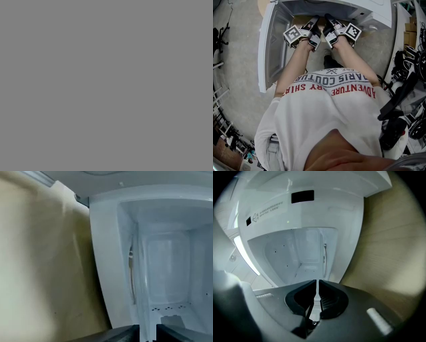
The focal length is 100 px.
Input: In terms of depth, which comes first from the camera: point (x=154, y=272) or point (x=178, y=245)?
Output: point (x=178, y=245)
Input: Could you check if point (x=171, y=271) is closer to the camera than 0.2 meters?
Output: no
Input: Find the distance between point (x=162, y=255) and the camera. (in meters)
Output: 0.300
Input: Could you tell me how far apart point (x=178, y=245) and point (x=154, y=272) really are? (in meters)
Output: 0.127
